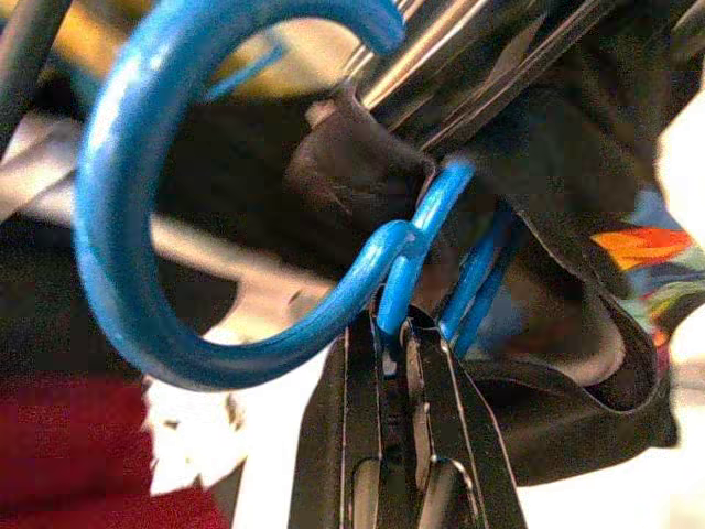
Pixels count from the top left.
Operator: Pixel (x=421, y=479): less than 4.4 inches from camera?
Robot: Yes.
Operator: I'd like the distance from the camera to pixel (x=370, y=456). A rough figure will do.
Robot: Roughly 3 inches.
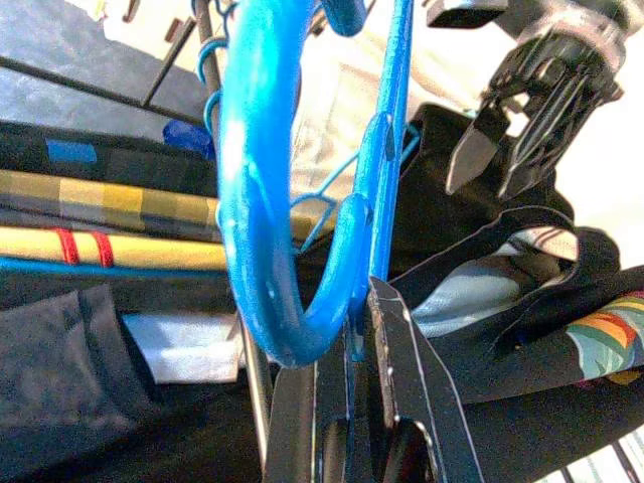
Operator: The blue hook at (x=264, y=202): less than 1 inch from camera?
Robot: No.
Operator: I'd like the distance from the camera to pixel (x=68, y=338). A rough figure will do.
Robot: Roughly 10 inches.
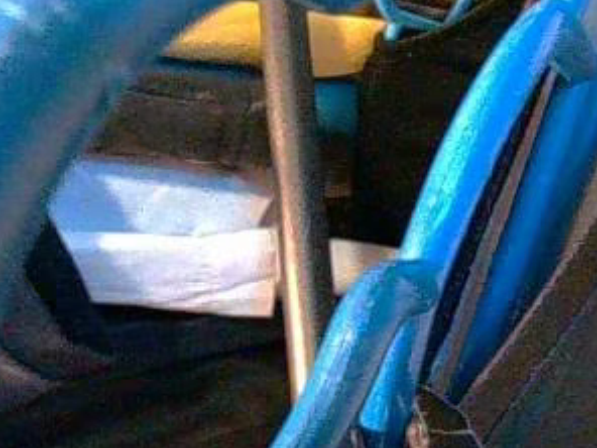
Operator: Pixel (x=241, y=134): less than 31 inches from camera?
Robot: Yes.
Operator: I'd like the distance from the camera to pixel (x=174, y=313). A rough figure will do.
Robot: Roughly 13 inches.
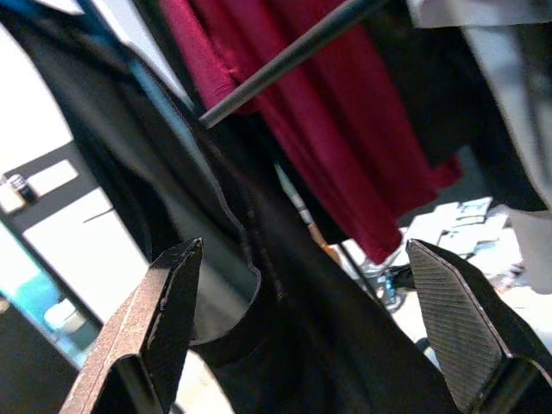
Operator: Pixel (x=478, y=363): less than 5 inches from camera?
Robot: Yes.
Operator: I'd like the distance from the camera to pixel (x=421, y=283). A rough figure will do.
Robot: Roughly 4 inches.
